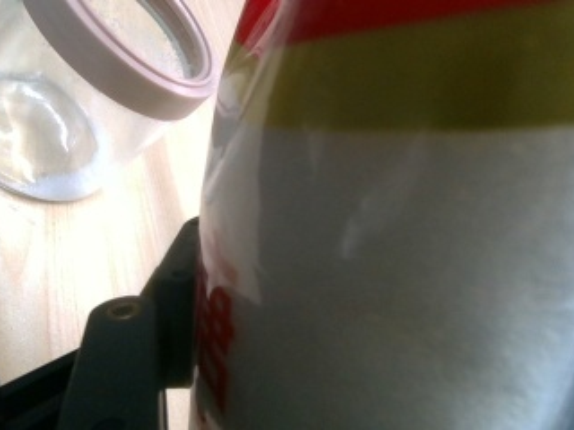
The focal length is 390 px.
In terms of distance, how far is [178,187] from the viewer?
0.261m

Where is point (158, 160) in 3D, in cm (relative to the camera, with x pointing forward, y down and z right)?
(25.7, -3.7, -8.6)

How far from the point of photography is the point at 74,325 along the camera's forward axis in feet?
0.543

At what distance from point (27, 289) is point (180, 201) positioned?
0.373 ft

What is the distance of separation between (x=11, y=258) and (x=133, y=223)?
0.221 feet

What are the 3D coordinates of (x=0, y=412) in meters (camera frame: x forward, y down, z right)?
(0.061, 0.032, -0.047)

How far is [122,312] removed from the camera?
0.076m

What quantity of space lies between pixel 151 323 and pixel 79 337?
0.386 ft

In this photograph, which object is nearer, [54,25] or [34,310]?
[54,25]

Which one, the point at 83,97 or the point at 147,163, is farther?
the point at 147,163

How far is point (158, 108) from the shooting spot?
0.142 meters

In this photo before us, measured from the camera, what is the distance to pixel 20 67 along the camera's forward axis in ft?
0.435

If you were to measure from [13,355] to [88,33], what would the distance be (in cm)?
12.0

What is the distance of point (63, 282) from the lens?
0.558 feet

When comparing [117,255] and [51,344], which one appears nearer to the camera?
[51,344]

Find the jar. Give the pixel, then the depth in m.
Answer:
(70, 99), 0.137 m

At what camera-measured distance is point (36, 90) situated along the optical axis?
0.137 metres

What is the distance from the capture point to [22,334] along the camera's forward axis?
148 millimetres

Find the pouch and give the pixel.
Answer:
[445, 233]
